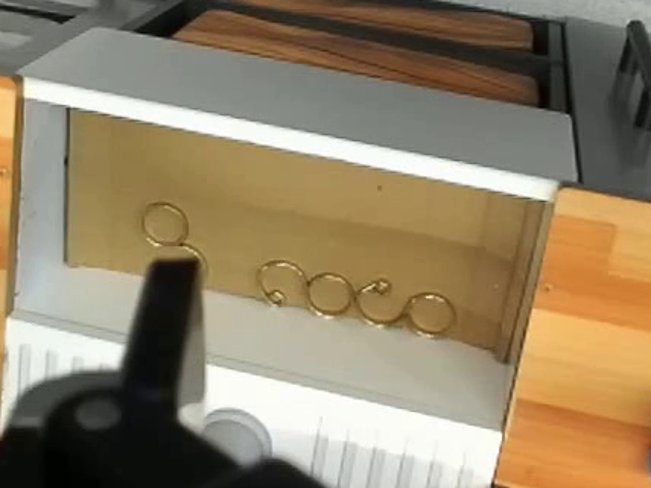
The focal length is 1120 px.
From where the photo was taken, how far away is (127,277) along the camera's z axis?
83.4 cm

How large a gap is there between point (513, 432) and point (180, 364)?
61.2 cm

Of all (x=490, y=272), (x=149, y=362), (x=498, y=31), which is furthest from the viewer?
(x=498, y=31)

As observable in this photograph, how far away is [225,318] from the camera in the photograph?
0.802 metres

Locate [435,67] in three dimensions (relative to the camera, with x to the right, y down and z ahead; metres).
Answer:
(0.095, -0.153, 0.957)

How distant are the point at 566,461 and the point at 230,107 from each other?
31.0 cm

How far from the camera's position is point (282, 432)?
745mm

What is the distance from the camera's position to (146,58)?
79.7cm

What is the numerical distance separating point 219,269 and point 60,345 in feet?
0.416

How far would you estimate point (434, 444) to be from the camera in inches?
28.83

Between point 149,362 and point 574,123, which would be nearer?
point 149,362

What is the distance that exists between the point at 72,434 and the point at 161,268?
3.9cm

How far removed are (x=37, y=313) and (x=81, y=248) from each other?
76 mm

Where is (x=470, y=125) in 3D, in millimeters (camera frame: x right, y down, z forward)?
(99, -81, 753)

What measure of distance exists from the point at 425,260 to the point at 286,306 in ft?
0.367

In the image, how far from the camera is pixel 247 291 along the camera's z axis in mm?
820

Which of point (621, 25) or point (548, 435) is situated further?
point (621, 25)

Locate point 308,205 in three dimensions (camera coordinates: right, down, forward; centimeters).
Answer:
(-1.2, -2.7, 77.4)

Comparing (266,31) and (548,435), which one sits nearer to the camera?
(548,435)

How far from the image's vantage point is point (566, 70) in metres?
0.960

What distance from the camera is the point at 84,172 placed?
804 mm

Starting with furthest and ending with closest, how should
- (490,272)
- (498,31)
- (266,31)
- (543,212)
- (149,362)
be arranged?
(498,31), (266,31), (490,272), (543,212), (149,362)

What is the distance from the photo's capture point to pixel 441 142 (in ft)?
2.321
